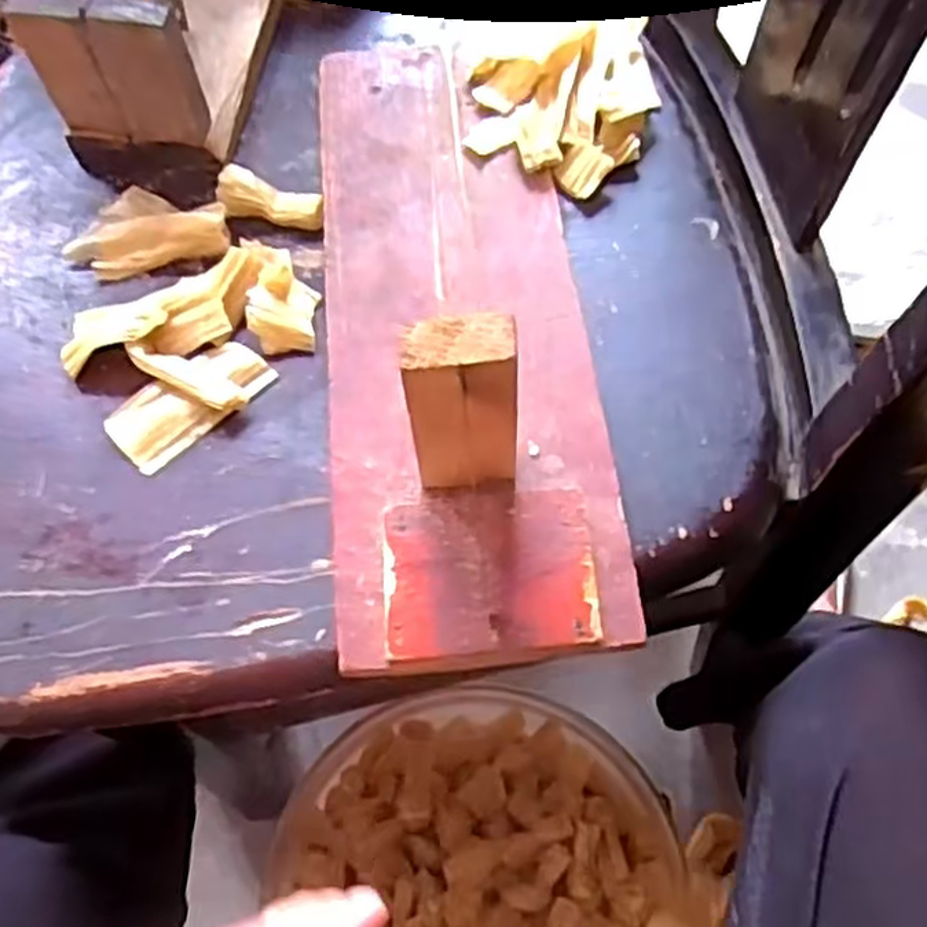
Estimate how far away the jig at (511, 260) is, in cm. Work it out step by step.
Edge pixels: (444, 47), (491, 666)
True span ≈ 26.6 cm
Apparent span = √((491 − 444)² + (666 − 47)²) = 621 px
Focal length ≈ 930 px
Depth = focal length × true span / apparent span = 930 × 26.6 / 621 = 39.8 cm
